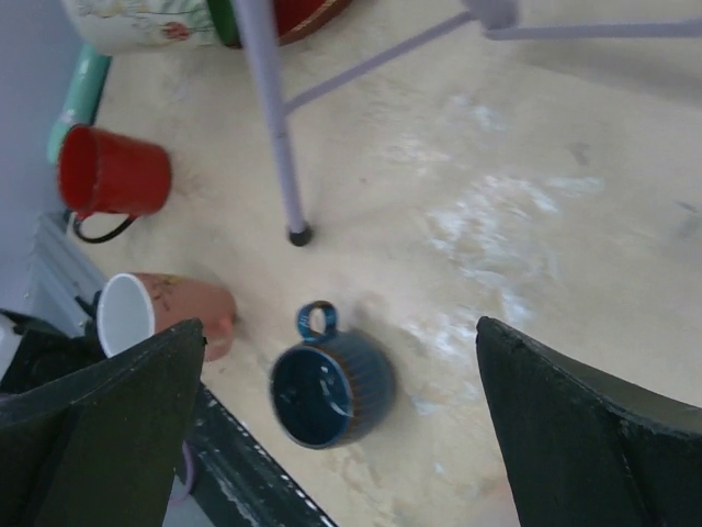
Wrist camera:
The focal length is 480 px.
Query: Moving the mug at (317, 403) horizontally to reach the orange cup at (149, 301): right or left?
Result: left
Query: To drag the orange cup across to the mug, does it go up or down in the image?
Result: down
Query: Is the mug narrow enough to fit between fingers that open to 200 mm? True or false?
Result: true
